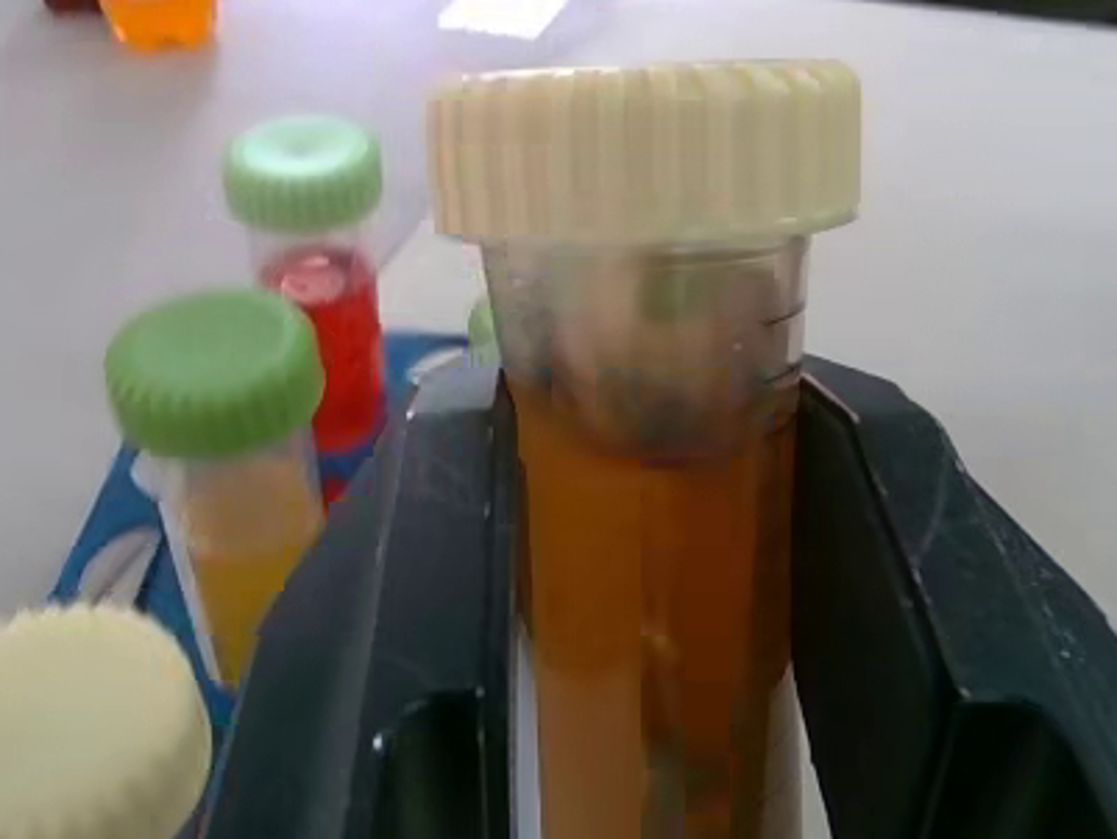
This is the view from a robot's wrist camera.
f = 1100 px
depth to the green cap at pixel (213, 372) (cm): 18
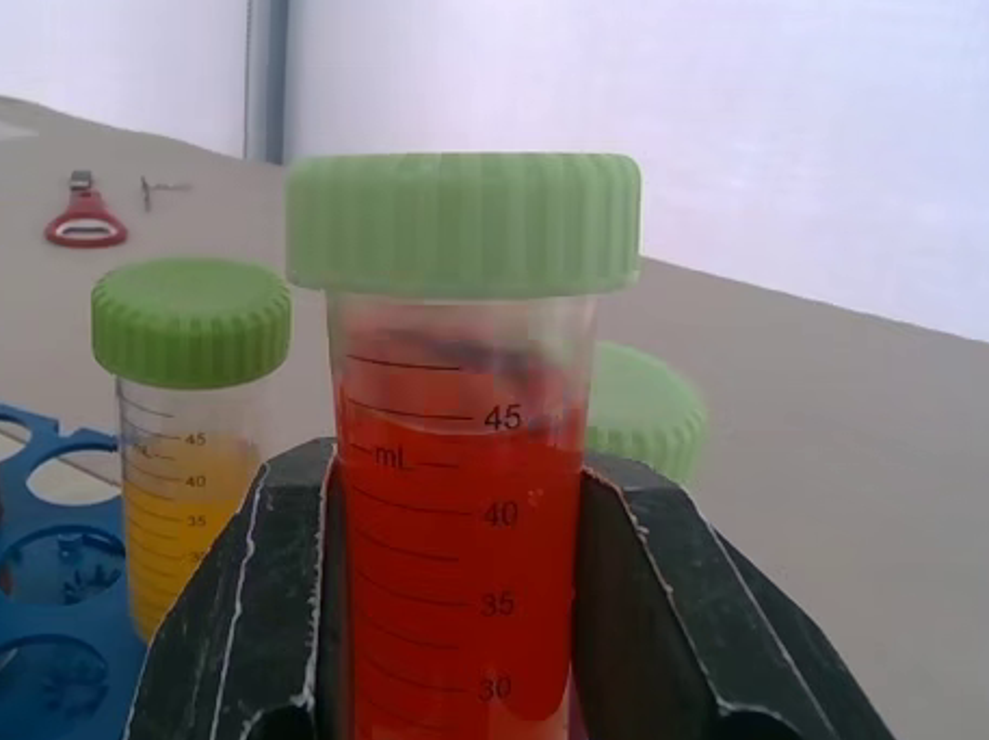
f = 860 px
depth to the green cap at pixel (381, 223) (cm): 7
